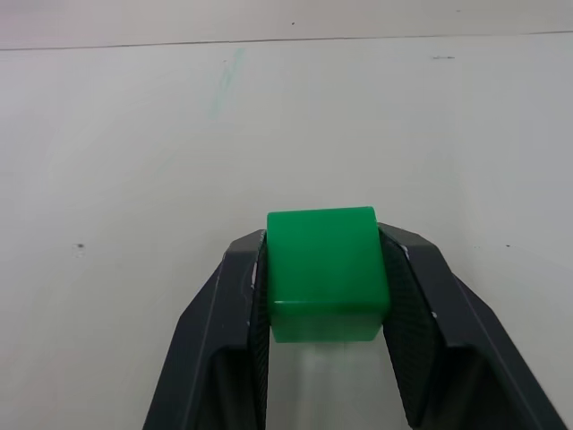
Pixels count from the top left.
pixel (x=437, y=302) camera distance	6.1 centimetres
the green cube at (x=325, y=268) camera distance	8.0 centimetres
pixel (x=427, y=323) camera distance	6.0 centimetres
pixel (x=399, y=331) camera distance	7.2 centimetres
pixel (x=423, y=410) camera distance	6.5 centimetres
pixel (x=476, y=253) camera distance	10.6 centimetres
